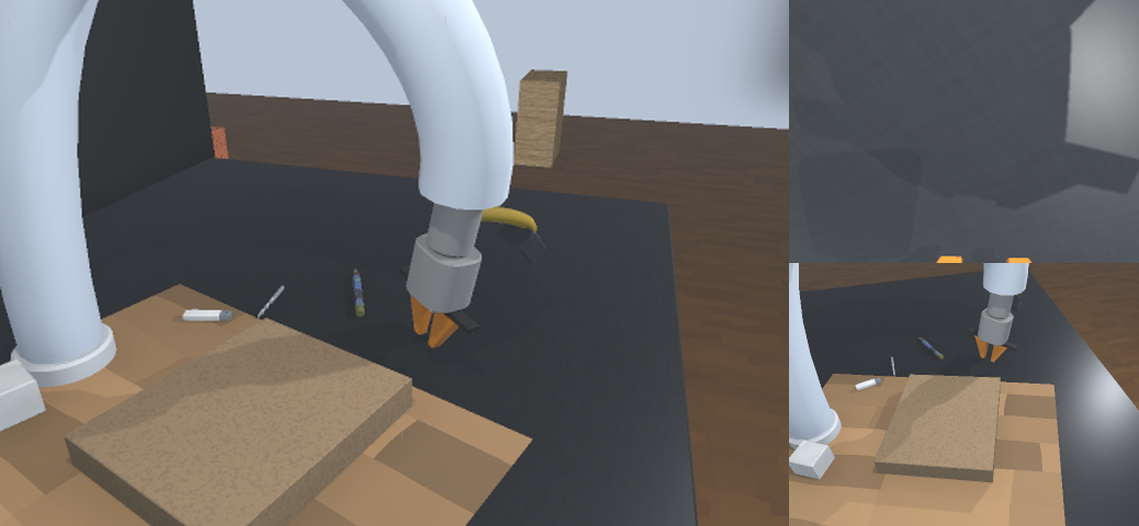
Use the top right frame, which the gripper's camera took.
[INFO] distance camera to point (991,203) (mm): 130
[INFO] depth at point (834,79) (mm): 108
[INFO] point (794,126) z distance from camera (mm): 123
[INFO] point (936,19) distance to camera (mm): 92
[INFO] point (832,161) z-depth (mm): 131
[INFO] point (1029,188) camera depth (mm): 122
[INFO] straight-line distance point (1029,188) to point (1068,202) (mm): 16
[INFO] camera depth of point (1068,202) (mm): 123
